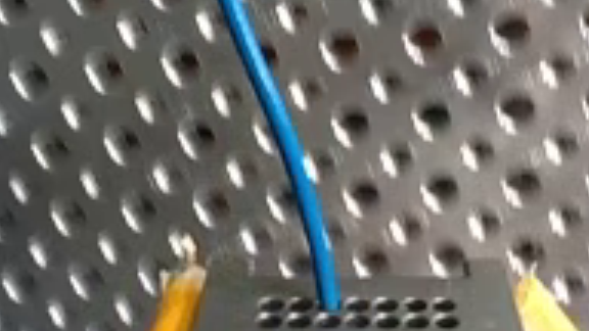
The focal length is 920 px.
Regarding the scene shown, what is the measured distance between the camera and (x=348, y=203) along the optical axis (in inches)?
9.28

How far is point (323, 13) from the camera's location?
0.713ft

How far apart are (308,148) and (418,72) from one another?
0.034 metres

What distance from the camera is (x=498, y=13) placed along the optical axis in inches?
8.26

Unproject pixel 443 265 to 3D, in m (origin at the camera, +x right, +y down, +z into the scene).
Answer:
(0.039, 0.026, 0.238)

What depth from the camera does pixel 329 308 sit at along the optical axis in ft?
0.386

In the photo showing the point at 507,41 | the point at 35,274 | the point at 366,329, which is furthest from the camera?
the point at 35,274

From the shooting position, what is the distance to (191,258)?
0.820ft

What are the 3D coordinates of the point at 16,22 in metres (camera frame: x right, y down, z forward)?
(-0.068, -0.035, 0.233)

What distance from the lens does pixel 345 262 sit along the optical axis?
24.2 centimetres

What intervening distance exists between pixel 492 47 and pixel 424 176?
37 mm

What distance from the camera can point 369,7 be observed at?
0.216 metres

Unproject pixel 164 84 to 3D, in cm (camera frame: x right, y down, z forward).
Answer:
(-3.2, -2.0, 23.2)

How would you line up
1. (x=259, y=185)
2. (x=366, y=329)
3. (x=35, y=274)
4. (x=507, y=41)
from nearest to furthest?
(x=366, y=329), (x=507, y=41), (x=259, y=185), (x=35, y=274)

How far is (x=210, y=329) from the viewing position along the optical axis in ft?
0.378

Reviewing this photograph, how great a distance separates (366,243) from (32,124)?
0.301ft

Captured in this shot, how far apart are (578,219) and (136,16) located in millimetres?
119

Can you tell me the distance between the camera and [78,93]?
0.237 meters

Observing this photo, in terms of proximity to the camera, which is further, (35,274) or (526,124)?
(35,274)

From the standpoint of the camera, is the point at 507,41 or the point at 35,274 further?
the point at 35,274

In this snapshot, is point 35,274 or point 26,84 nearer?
point 26,84

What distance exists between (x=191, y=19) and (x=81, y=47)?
0.030 meters
